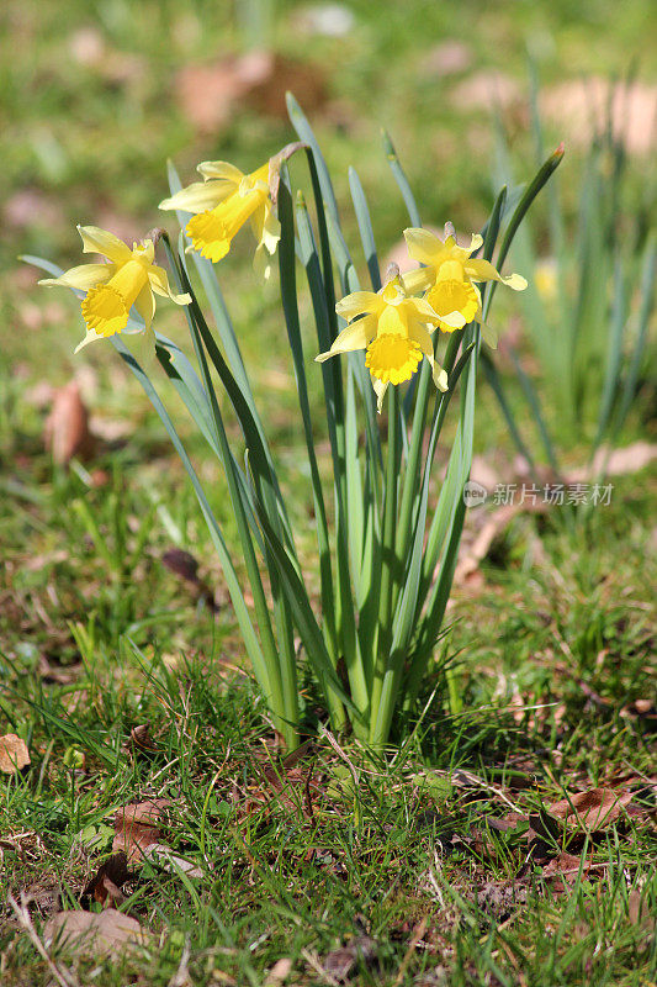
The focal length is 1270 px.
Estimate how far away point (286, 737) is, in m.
0.58
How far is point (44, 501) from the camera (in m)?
0.77
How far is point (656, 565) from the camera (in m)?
0.72
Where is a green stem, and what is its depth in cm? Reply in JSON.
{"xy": [387, 558], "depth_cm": 55.4}
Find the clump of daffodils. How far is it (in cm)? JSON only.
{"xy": [367, 469], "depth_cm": 55.9}
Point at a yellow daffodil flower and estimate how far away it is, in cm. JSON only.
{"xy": [116, 284], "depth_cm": 48.7}
